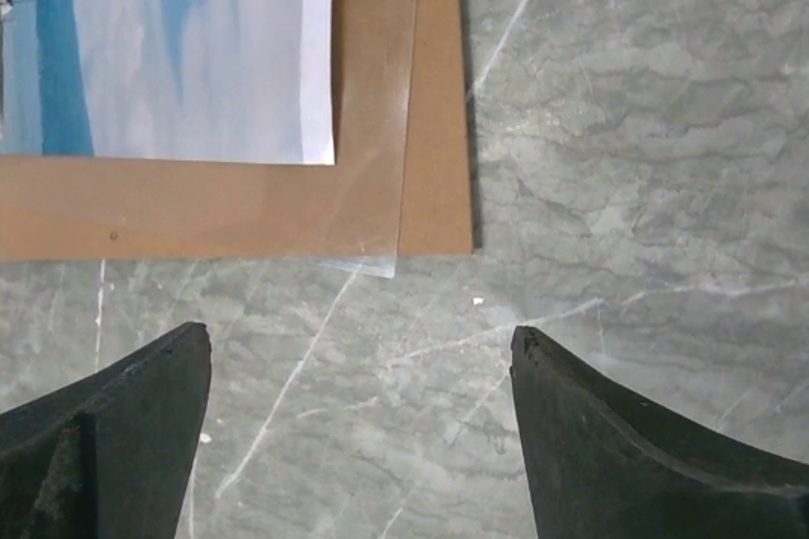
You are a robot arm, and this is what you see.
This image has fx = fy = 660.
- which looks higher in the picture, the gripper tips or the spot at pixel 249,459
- the gripper tips
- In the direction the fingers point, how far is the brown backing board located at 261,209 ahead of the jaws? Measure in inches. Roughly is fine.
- 5 in
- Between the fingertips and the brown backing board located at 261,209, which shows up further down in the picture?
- the fingertips
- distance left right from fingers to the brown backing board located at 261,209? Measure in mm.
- left 50 mm
